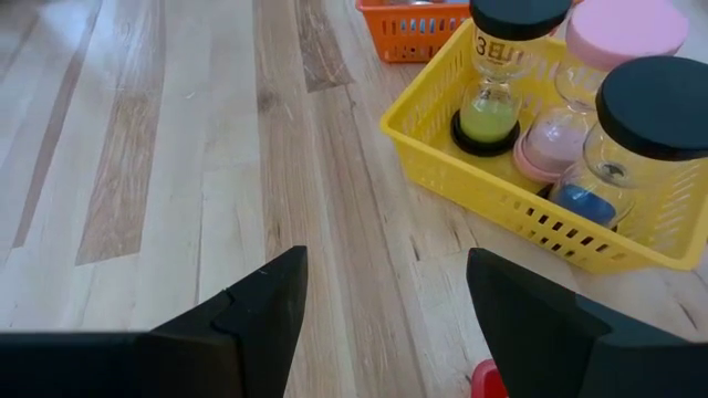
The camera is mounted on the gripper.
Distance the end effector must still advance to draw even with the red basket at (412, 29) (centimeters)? 20.0 cm
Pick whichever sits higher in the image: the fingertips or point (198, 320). the fingertips
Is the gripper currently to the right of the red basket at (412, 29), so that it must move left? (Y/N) N
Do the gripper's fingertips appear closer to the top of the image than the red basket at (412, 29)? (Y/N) N
